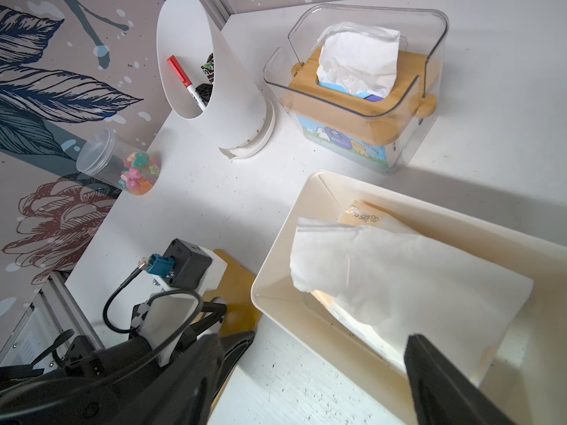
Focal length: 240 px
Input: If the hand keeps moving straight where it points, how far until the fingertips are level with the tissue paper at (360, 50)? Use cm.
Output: 21 cm.
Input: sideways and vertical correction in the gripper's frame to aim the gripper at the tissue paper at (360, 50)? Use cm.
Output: Right: 5 cm, up: 11 cm.
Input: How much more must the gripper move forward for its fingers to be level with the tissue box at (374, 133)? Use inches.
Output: 7 in.
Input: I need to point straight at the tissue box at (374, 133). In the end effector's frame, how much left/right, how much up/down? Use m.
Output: Right: 0.06 m, up: 0.05 m.
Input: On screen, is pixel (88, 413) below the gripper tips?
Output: Yes.
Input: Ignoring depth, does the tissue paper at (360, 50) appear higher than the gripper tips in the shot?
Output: Yes.
